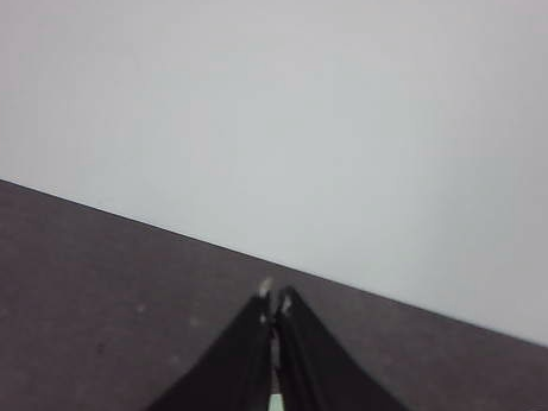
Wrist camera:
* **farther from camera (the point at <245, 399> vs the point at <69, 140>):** The point at <69, 140>.
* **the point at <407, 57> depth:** 28.7 in.
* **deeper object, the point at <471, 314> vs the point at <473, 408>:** The point at <471, 314>.
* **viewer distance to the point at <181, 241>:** 31.5 in.
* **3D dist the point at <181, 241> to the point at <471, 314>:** 19.6 in.
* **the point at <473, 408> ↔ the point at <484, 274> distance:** 9.9 in.
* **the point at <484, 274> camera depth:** 34.9 in.
